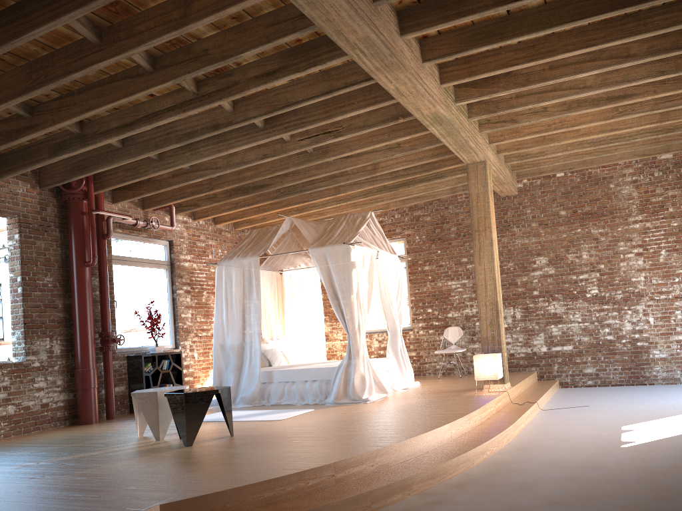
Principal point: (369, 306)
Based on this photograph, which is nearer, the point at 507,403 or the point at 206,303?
the point at 507,403

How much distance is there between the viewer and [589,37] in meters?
5.49

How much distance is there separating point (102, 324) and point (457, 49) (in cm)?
581

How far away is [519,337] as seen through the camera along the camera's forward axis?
34.0 ft

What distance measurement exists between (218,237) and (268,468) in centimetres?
741

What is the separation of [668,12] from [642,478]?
13.3 feet

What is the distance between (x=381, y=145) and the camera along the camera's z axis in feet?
25.0

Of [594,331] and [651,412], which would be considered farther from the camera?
[594,331]

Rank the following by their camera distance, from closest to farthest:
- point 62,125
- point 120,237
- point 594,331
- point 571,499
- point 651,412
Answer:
1. point 571,499
2. point 62,125
3. point 651,412
4. point 120,237
5. point 594,331

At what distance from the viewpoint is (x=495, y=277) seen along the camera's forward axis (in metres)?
7.93

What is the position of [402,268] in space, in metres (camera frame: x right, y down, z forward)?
(0.62, -0.73, 11.37)

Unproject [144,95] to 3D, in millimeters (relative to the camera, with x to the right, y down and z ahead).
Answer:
(-2097, -1950, 5428)

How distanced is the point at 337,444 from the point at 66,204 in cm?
550

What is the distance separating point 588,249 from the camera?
994cm

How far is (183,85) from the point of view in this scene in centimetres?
564

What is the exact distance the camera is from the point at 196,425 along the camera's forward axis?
17.6 ft

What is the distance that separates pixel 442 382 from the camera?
31.2 feet

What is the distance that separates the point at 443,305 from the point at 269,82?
626cm

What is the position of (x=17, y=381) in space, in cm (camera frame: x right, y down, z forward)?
(-425, 91, 708)

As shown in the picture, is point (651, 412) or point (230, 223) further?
point (230, 223)

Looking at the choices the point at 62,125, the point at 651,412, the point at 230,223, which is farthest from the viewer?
the point at 230,223

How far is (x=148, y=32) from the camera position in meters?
4.57

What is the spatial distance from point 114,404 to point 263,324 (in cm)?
264
